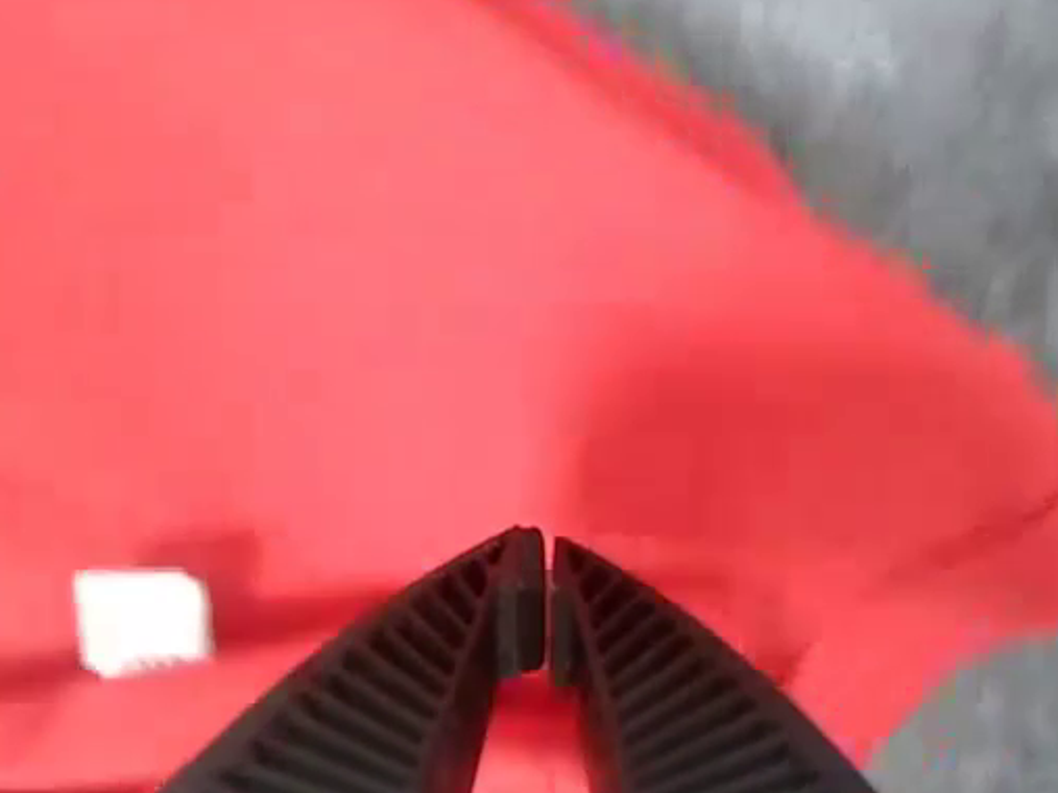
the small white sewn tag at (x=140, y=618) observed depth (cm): 17
